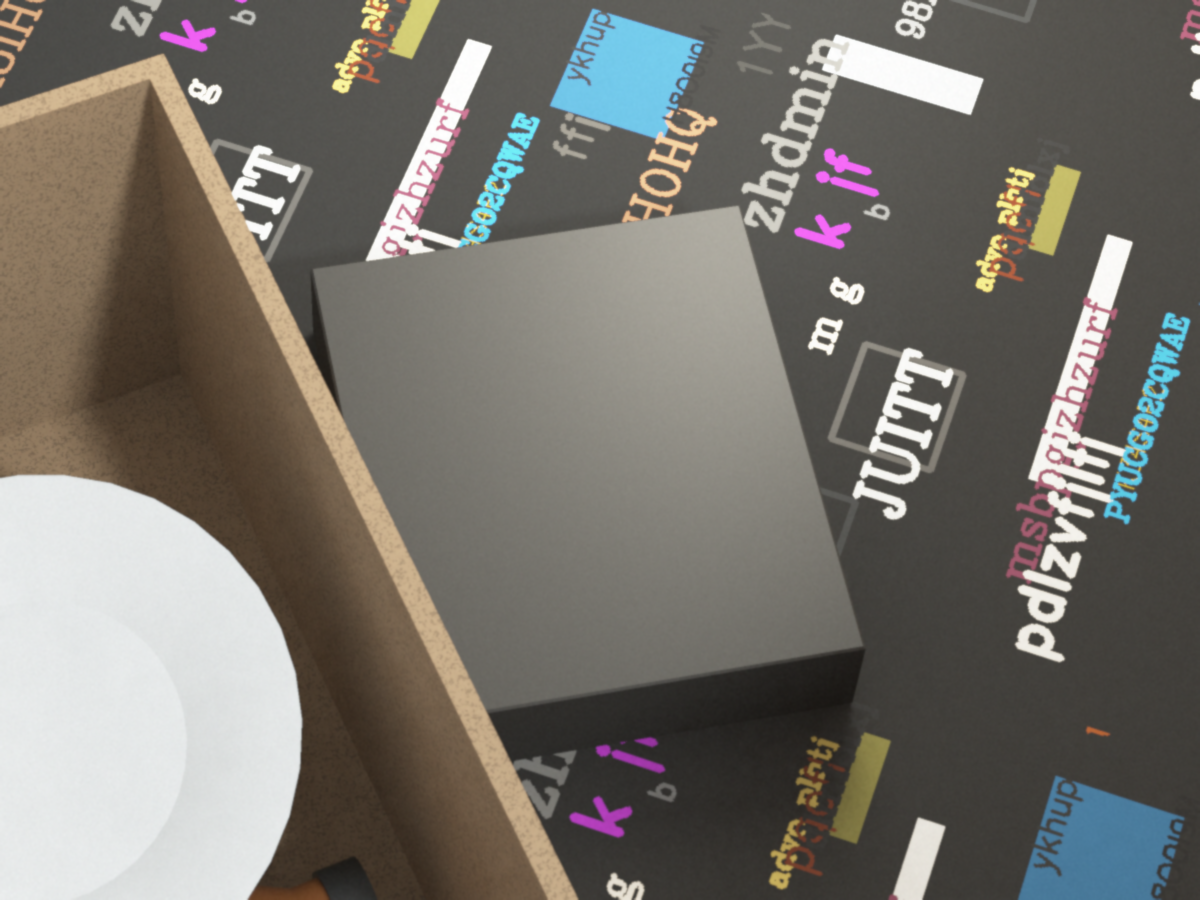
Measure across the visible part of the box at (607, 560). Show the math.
True size ≈ 17.9 cm
Edge pixels: (516, 238), (657, 735)
Size in pixels = √((657 - 516)² + (735 - 238)²) = 517 px
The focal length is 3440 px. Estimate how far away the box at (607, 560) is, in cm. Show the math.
Depth = focal length × true size / size in pixels = 3440 × 17.9 / 517 = 119.1 cm
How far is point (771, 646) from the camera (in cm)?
109.3
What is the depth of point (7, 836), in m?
1.006
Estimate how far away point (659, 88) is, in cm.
125.4
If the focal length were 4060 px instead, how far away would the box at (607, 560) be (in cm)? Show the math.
Depth = focal length × true size / size in pixels = 4060 × 17.9 / 517 = 140.6 cm
